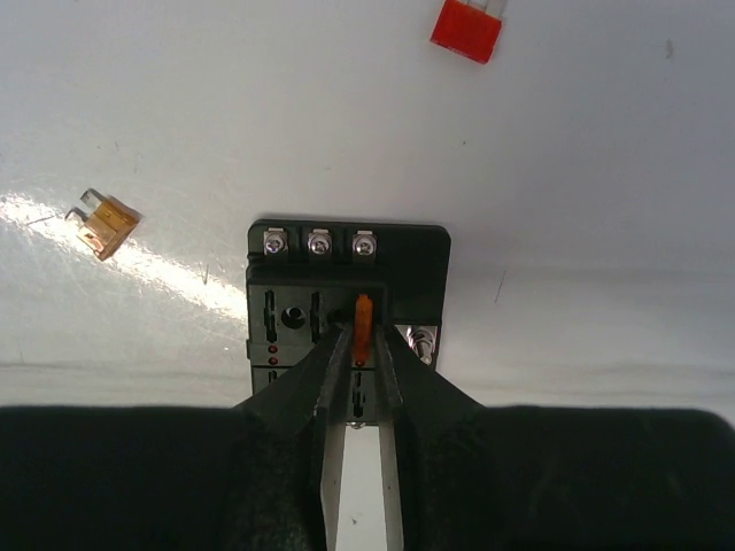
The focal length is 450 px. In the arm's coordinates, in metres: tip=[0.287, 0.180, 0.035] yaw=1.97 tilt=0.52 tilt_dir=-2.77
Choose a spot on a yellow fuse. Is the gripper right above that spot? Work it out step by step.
Yellow fuse: at (110, 223)
Spot straight below the gripper: (353, 332)
Offset right in the picture ≈ -0.082 m
Offset up in the picture ≈ 0.034 m
Picture right, in the arm's axes = (cos(yaw), sin(yaw)) = (cos(1.97), sin(1.97)) = (-0.389, 0.921)
Picture up, in the arm's axes = (-sin(yaw), cos(yaw)) = (-0.921, -0.389)
Move = offset right * picture right + offset up * picture up = -0.082 * (-0.389, 0.921) + 0.034 * (-0.921, -0.389) = (0.001, -0.089) m
Target = tip + move = (0.287, 0.180) + (0.001, -0.089) = (0.288, 0.091) m
Distance to move = sqrt(0.001^2 + (-0.089)^2) = 0.089 m
Lined up (within 0.02 m)? 0.089 >= 0.02, so no
